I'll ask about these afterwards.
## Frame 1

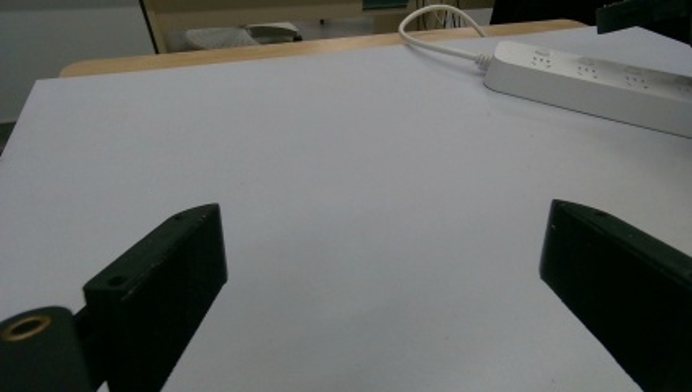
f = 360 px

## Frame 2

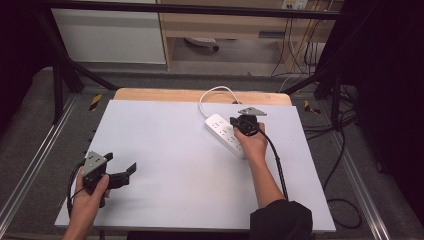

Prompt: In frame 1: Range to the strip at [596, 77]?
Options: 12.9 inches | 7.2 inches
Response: 12.9 inches

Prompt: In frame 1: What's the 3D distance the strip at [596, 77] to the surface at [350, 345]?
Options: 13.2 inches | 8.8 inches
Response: 13.2 inches

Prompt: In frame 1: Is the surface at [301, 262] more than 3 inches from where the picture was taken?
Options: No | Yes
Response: Yes

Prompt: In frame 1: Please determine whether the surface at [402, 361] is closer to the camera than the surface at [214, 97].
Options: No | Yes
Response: Yes

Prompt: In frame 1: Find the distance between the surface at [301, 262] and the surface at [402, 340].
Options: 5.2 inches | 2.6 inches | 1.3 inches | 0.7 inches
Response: 2.6 inches

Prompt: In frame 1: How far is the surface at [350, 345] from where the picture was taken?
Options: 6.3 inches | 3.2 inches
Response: 6.3 inches

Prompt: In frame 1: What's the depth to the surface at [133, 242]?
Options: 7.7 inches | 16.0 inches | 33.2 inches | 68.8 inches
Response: 7.7 inches

